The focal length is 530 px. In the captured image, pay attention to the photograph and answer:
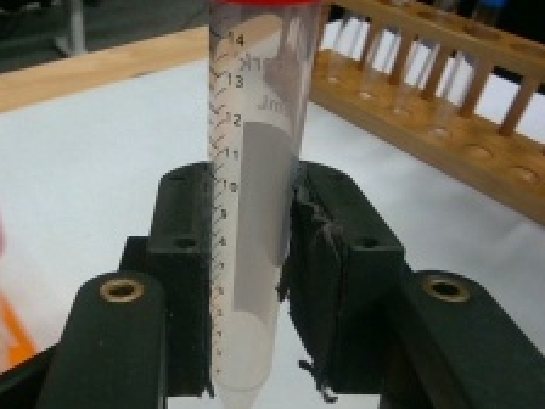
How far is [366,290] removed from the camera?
7.3 centimetres

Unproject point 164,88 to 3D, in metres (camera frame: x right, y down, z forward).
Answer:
(-0.085, -0.090, 0.402)

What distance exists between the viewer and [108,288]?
0.218 feet

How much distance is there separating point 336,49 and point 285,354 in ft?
1.09

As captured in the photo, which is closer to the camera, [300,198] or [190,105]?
[300,198]

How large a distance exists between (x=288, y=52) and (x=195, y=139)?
0.942 feet

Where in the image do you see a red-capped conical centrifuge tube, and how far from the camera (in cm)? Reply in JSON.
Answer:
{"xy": [254, 178], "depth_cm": 8.1}

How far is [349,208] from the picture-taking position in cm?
8.0

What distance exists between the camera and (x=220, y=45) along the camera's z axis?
0.07 m

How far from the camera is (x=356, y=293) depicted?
7.2cm

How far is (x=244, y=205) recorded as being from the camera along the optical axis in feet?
0.28

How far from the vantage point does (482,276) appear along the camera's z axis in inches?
11.51

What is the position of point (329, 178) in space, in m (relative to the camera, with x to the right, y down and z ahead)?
(0.009, -0.004, 0.090)

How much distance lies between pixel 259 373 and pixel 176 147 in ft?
0.81

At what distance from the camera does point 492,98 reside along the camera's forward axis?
0.47 meters

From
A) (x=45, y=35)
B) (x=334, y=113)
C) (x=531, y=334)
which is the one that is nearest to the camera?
(x=531, y=334)

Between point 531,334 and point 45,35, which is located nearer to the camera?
point 531,334
